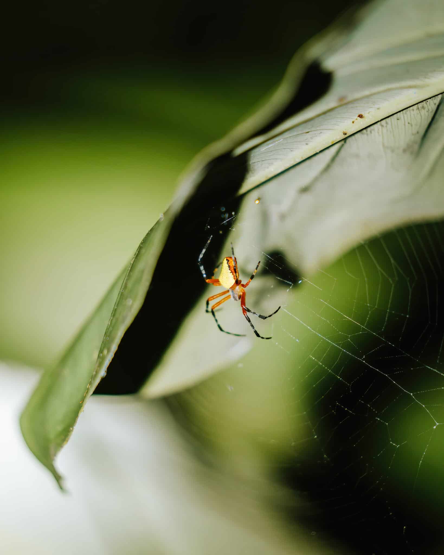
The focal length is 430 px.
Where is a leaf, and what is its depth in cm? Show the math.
Pixel: (86, 357)
Opposite edges: (33, 453), (171, 211)
Apparent span = sqrt((171 - 33)**2 + (453 - 211)**2) = 279 px
True span ~ 6.8 cm
Depth = focal length * true span / apparent span = 430 * 6.8 / 279 = 10.5 cm
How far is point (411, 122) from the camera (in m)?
0.132
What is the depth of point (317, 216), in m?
0.155
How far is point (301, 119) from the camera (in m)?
0.121
